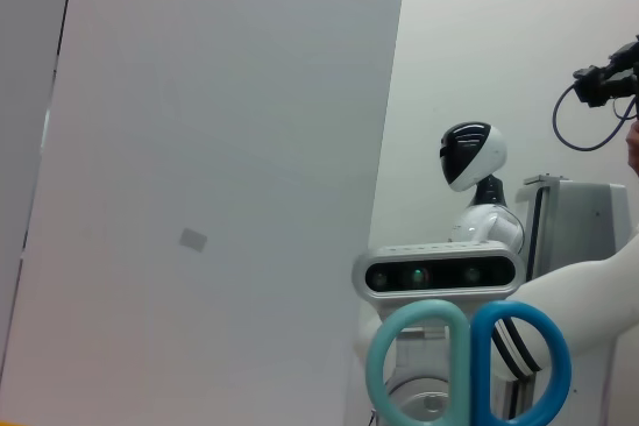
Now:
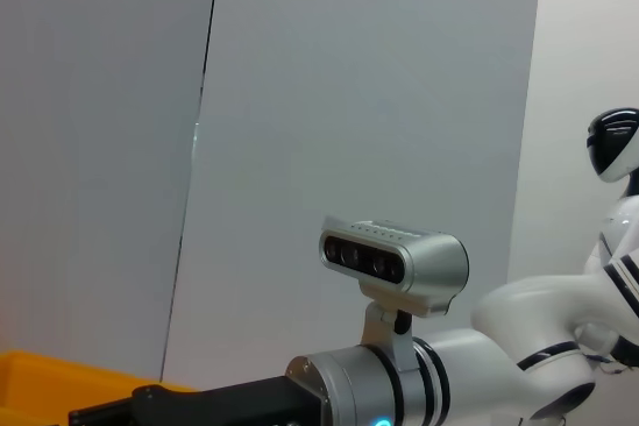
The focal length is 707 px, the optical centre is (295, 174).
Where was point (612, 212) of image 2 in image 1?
[460, 220]
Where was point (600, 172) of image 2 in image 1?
[450, 182]
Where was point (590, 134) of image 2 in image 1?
[443, 145]
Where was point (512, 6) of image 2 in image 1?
[376, 23]
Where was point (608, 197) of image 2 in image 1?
[456, 206]
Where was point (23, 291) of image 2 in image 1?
out of view
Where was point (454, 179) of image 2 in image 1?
[315, 193]
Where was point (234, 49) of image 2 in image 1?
[90, 45]
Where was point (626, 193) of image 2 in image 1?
[473, 202]
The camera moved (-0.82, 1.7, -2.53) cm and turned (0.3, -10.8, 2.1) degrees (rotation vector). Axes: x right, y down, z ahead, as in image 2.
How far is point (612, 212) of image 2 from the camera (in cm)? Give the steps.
Same point in image 1: (460, 220)
Lens distortion: small
Without the rotation = (460, 220) rotated by (-0.3, 10.8, -2.1) degrees = (611, 218)
Parallax in y = 218 - 212 = 6 px, too small to triangulate
Estimated depth ~ 205.8 cm
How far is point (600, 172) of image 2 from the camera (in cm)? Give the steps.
Same point in image 1: (450, 182)
Lens distortion: small
Without the rotation = (450, 182) rotated by (-0.3, 10.8, -2.1) degrees = (598, 178)
Parallax in y = 178 - 172 = 6 px, too small to triangulate
Estimated depth ~ 209.8 cm
